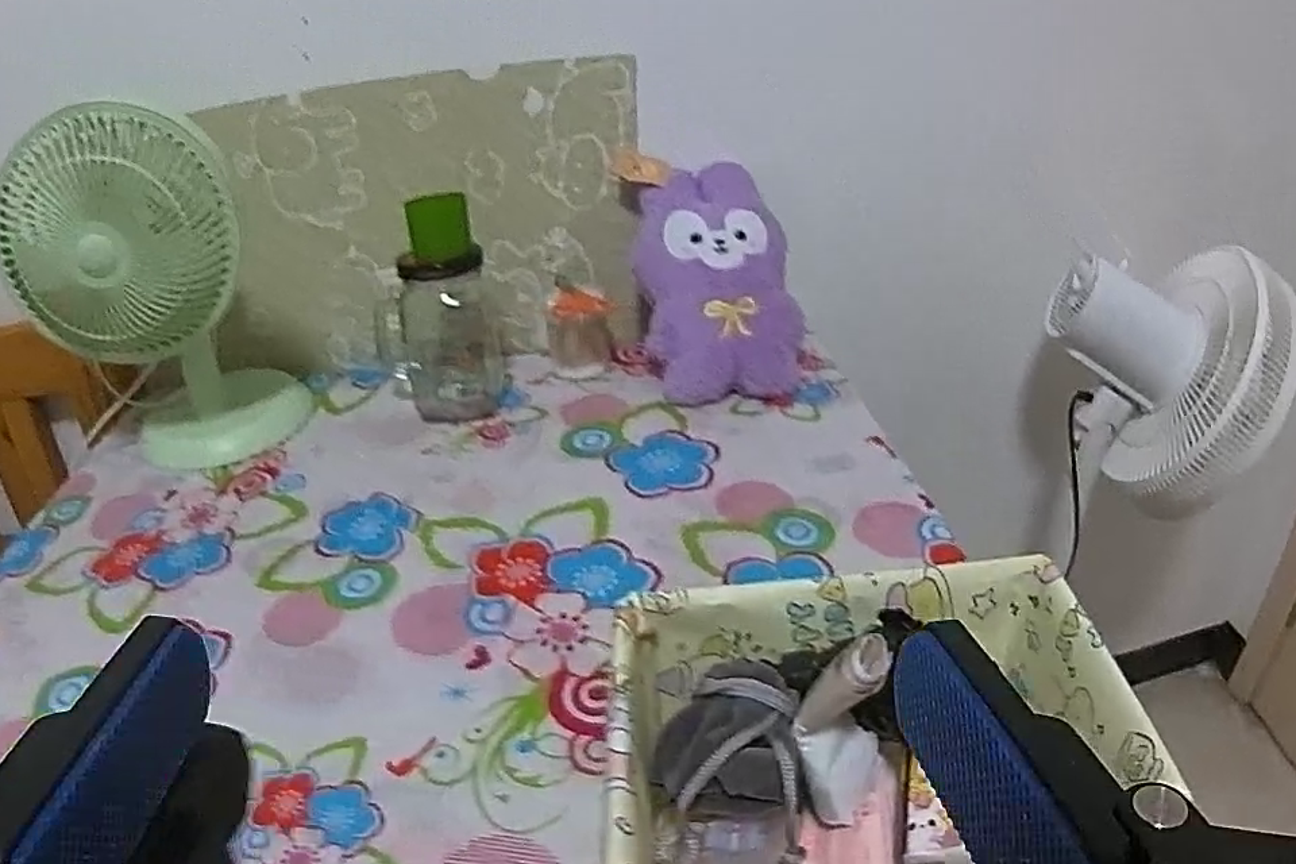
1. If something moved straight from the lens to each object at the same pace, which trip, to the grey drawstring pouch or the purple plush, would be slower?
The purple plush
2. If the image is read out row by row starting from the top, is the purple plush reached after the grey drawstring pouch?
No
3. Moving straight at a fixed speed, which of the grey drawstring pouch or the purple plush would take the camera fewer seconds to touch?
The grey drawstring pouch
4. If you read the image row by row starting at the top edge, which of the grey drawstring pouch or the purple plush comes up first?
The purple plush
